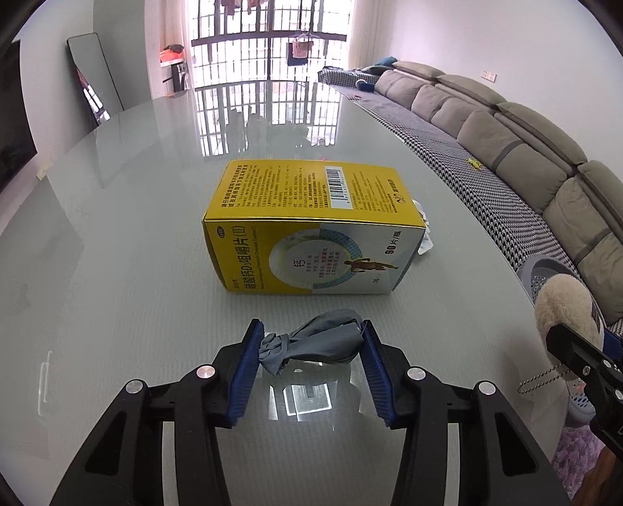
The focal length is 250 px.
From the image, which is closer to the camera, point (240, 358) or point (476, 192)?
point (240, 358)

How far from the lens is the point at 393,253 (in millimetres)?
136

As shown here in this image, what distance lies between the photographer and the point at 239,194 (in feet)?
0.432

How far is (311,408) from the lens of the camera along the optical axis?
0.116 meters

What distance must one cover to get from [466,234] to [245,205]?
223 mm

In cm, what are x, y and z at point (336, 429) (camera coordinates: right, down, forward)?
(1.3, 9.4, 10.9)

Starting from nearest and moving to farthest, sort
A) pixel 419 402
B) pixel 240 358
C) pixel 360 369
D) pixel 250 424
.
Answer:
pixel 419 402 < pixel 240 358 < pixel 250 424 < pixel 360 369

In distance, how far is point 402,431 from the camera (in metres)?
0.106

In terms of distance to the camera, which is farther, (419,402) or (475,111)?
(475,111)

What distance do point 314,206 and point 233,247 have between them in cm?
4.9

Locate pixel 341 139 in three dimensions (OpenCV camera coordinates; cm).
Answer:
(4.7, -18.0, 36.2)

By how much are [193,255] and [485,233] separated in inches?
11.68

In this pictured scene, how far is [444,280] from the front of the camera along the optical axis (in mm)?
184

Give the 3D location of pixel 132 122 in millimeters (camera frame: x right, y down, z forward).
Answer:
(-488, -365, 480)

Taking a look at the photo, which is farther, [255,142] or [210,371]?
[255,142]

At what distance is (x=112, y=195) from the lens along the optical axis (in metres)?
0.242

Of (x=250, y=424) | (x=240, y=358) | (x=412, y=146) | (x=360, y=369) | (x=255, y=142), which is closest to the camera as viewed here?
(x=240, y=358)

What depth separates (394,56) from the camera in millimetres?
2330

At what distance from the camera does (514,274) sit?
0.195 meters

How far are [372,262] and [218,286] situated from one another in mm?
106

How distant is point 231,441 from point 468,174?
1254mm

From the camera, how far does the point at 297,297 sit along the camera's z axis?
0.542ft

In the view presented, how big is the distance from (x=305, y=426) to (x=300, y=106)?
57.3 cm
